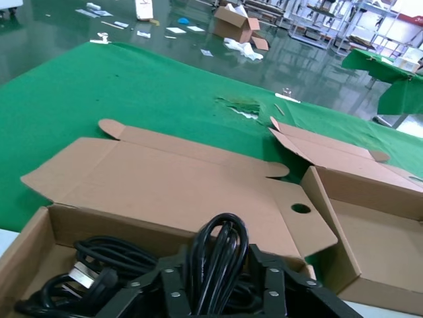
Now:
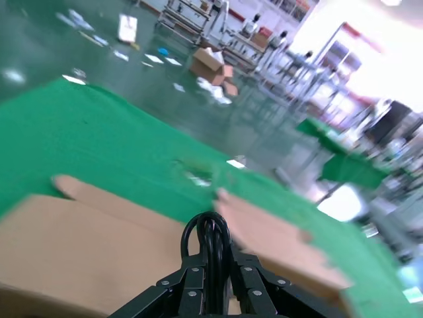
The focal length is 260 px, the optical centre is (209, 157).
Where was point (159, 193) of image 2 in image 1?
[206, 128]
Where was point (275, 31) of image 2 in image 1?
out of view
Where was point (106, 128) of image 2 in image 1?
[139, 77]
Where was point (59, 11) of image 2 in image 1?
[78, 7]
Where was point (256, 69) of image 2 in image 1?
[284, 17]
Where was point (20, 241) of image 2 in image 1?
[70, 172]
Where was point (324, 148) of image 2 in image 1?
[376, 81]
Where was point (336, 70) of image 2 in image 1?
out of view
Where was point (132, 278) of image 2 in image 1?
[192, 199]
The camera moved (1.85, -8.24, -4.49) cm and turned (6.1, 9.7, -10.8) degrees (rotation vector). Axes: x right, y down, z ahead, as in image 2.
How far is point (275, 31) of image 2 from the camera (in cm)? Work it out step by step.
Match in image 1: out of view, so can't triangulate
Depth ≈ 673.9 cm
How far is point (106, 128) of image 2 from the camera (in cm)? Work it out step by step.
Match in image 1: (139, 77)
Lens distortion: small
Corrected for the turn = (139, 77) rotated by (-6.1, -9.7, 10.8) degrees = (107, 87)
Disparity in y = 87 - 128 = -41 px
Pixels from centre = 87 - 157 = -70 px
Depth = (focal length * move down - pixels from centre * move ahead) / disparity = (260 * (-8.24) - (-70) * (-4.49)) / (-41) = (-2142.4 - 314.3) / (-41) = -2456.7 / (-41) = 59.9 cm
